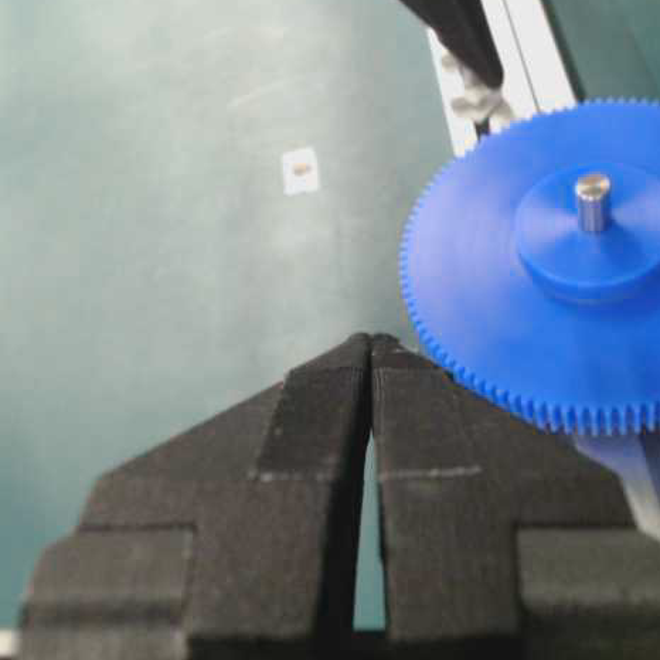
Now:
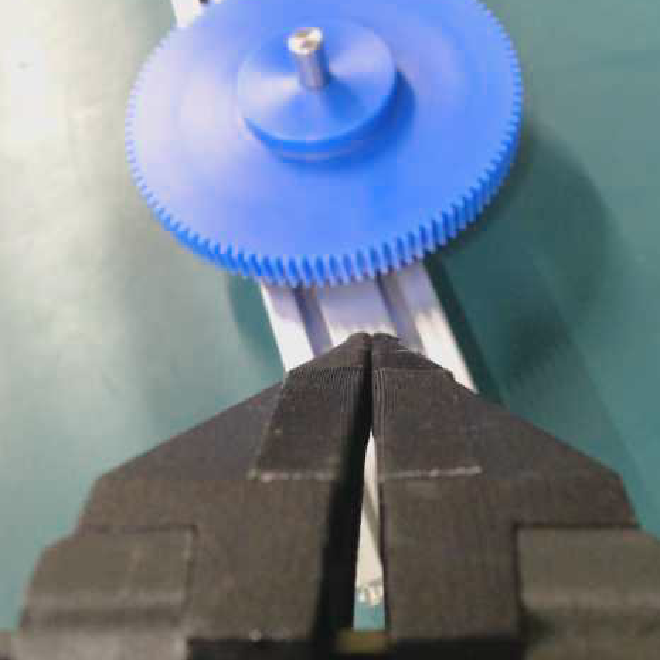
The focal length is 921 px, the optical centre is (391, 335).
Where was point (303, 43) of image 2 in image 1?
[590, 189]
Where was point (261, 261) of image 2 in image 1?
[524, 403]
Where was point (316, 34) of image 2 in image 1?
[605, 183]
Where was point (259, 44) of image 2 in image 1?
[541, 182]
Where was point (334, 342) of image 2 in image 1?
hidden
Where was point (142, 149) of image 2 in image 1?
[414, 274]
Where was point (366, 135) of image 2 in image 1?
[643, 285]
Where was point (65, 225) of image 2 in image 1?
[324, 331]
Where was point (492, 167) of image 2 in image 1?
out of view
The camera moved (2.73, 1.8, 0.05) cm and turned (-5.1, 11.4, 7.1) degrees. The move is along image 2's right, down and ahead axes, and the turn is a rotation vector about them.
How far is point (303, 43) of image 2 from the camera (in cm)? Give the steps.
Match in image 1: (590, 189)
Lens distortion: small
Without the rotation = (590, 189) rotated by (5.1, -11.4, -7.1) degrees = (382, 95)
Shift in x = 382 - 303 = 79 px
Pixels from centre = 382 - 391 = -9 px
Depth = (focal length * move right - pixels from centre * move ahead) / shift = (921 * 2.73 - (-9) * 0.05) / 79 = (2514.33 - (-0.45)) / 79 = 2514.78 / 79 = 31.8 cm
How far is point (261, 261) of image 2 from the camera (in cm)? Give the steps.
Match in image 1: (524, 403)
Lens distortion: small
Without the rotation = (524, 403) rotated by (5.1, -11.4, -7.1) degrees = (342, 315)
Shift in x = 342 - 261 = 81 px
Pixels from centre = 342 - 391 = -49 px
Depth = (focal length * move right - pixels from centre * move ahead) / shift = (921 * 2.73 - (-49) * 0.05) / 81 = (2514.33 - (-2.45)) / 81 = 2516.78 / 81 = 31.1 cm
